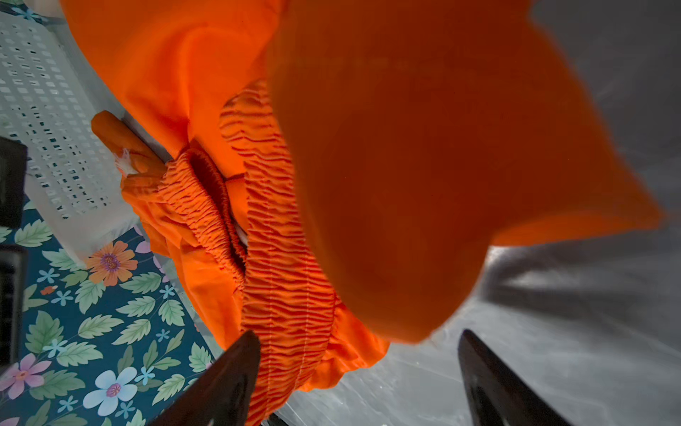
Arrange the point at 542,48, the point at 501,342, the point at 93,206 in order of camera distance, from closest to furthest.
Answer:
the point at 542,48
the point at 501,342
the point at 93,206

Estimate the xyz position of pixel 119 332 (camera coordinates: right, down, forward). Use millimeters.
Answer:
(-571, 285, 572)

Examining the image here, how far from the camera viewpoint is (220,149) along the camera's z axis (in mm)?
155

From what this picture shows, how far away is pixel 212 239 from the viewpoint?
0.590 ft

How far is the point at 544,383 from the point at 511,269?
0.175 feet

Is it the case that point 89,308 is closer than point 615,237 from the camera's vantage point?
No

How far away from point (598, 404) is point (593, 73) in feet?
0.370

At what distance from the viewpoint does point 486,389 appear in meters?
0.074

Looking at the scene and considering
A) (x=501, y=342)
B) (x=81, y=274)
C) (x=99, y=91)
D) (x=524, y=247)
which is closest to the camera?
(x=524, y=247)

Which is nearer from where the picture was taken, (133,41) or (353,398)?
(133,41)

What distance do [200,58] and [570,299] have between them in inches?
7.27

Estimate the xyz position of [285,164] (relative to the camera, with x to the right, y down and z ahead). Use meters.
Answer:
(-0.028, -0.016, 0.095)

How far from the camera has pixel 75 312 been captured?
1.741 ft

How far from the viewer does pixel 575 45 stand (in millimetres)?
60

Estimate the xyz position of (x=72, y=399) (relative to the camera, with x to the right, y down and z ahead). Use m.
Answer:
(-0.606, 0.385, 0.509)

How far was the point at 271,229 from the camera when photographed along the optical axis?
0.342 ft

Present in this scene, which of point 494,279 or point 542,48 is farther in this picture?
point 494,279

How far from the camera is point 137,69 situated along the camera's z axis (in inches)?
4.93

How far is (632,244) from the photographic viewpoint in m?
0.068

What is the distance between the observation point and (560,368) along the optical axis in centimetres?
9.5

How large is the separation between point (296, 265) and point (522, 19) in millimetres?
109

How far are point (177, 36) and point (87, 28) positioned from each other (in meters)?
0.055

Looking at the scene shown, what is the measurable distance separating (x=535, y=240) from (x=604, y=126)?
36 millimetres
